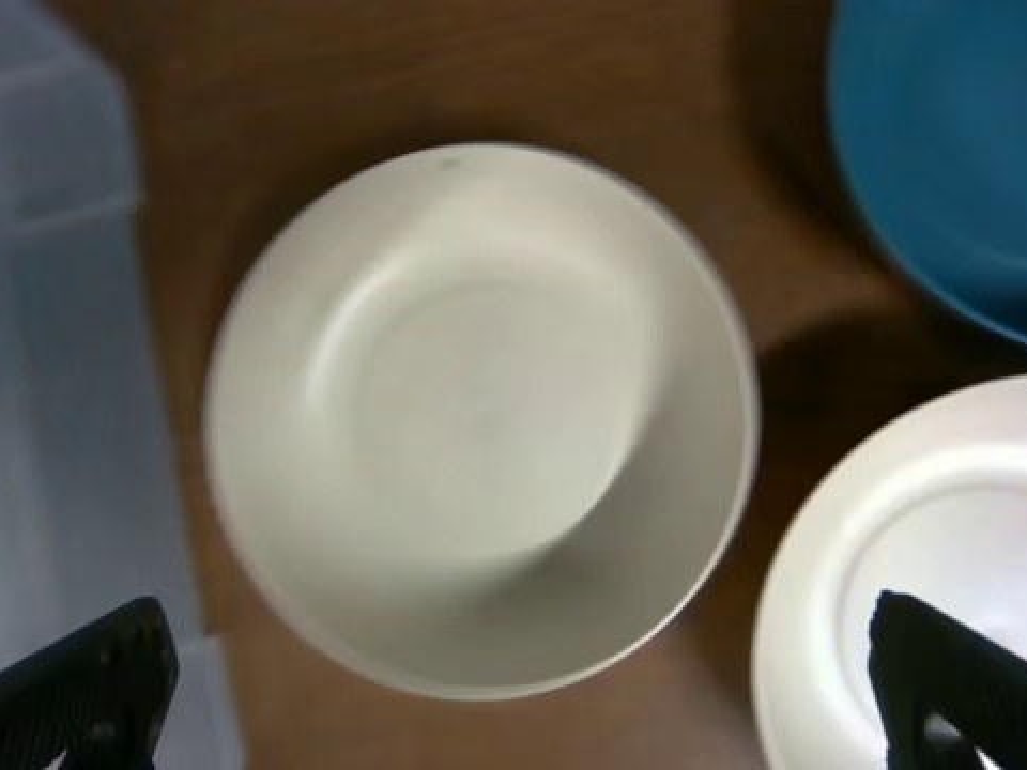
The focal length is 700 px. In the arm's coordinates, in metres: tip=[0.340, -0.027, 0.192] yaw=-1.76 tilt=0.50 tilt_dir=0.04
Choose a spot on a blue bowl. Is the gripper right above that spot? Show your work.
Blue bowl: pixel (1013, 103)
Spot straight below the gripper: (564, 492)
Offset right in the picture ~ 0.178 m
Offset up in the picture ~ 0.158 m
Picture right, in the arm's axes = (cos(yaw), sin(yaw)) = (cos(-1.76), sin(-1.76)) = (-0.188, -0.982)
Picture up, in the arm's axes = (-sin(yaw), cos(yaw)) = (0.982, -0.188)
Move = offset right * picture right + offset up * picture up = 0.178 * (-0.188, -0.982) + 0.158 * (0.982, -0.188) = (0.122, -0.204) m
New position = tip + move = (0.340, -0.027) + (0.122, -0.204) = (0.462, -0.231) m
Distance to move = sqrt(0.122**2 + (-0.204)**2) = 0.238 m
Lined up (within 0.02 m)? 0.238 >= 0.02, so no
